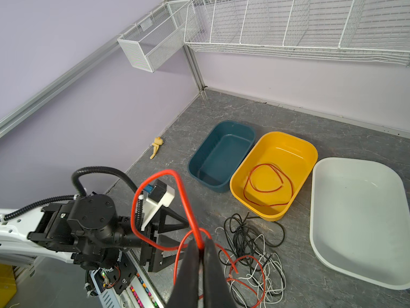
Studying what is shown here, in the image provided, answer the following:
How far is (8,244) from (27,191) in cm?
31.4

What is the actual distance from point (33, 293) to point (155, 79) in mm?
853

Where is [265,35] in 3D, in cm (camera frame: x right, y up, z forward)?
(19.9, 36.9, 59.1)

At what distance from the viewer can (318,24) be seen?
0.488 m

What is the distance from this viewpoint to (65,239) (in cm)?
33.4

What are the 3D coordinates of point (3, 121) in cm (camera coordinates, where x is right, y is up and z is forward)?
(-56.9, 8.8, 48.8)

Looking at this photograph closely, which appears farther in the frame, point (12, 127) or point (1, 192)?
point (1, 192)

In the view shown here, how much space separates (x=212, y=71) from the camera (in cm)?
88.8

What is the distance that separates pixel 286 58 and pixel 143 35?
533 mm

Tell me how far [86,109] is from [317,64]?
79.6cm

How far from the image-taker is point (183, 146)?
0.771 meters

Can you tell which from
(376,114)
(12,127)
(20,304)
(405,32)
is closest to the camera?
(405,32)

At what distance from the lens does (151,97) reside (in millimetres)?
818

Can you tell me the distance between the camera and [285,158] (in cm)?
58.3

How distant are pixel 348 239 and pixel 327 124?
13.24 inches

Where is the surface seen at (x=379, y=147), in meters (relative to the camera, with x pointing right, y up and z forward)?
(0.482, 0.018, 0.518)

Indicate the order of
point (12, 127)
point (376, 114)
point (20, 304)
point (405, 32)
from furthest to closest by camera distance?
1. point (20, 304)
2. point (376, 114)
3. point (12, 127)
4. point (405, 32)

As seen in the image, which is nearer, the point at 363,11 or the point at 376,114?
the point at 363,11

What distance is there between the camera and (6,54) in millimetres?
463

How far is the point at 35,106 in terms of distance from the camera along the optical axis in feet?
1.723

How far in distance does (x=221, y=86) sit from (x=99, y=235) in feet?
2.647

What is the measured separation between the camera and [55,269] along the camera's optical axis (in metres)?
0.629
